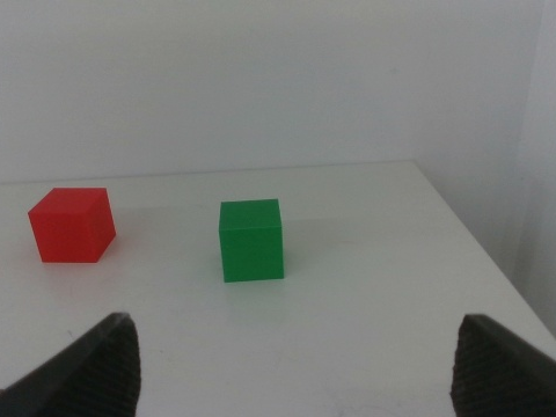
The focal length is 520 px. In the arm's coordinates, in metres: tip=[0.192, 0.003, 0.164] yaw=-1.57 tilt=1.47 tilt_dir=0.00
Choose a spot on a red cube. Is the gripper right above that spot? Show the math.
Red cube: at (72, 225)
Spot straight below the gripper: below the picture
Error right in the picture ≈ -0.186 m
Error up in the picture ≈ 0.316 m
Picture right, in the arm's axes = (cos(yaw), sin(yaw)) = (cos(-1.57), sin(-1.57)) = (0.001, -1.000)
Picture up, in the arm's axes = (-sin(yaw), cos(yaw)) = (1.000, 0.001)
Move = error right * picture right + error up * picture up = -0.186 * (0.001, -1.000) + 0.316 * (1.000, 0.001) = (0.316, 0.186) m
Goal = tip + move = (0.192, 0.003) + (0.316, 0.186) = (0.508, 0.189) m
Length of the move = sqrt(0.316^2 + 0.186^2) = 0.367 m
Lined up (within 0.02 m)? 0.367 >= 0.02, so no
